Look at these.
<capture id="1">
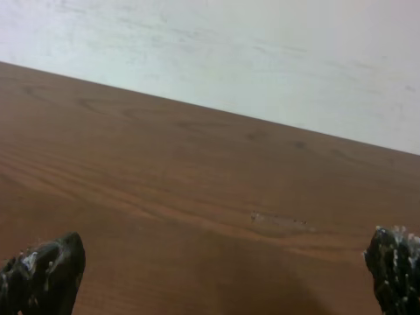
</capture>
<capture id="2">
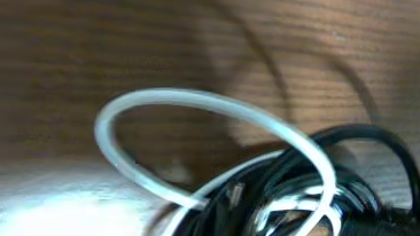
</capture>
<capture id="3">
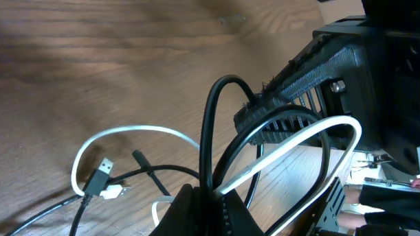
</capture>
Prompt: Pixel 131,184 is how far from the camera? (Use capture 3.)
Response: 248 mm

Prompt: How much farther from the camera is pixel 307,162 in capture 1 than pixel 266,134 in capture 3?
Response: 348 mm

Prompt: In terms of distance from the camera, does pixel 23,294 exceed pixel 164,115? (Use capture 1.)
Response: nope

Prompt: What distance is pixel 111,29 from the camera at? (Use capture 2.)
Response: 101 mm

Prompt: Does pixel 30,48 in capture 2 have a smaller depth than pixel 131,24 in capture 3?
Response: yep

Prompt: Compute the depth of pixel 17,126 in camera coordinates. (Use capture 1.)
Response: 442 mm

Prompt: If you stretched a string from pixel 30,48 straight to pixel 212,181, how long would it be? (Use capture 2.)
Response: 63 mm

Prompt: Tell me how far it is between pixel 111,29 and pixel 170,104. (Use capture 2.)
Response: 26 mm

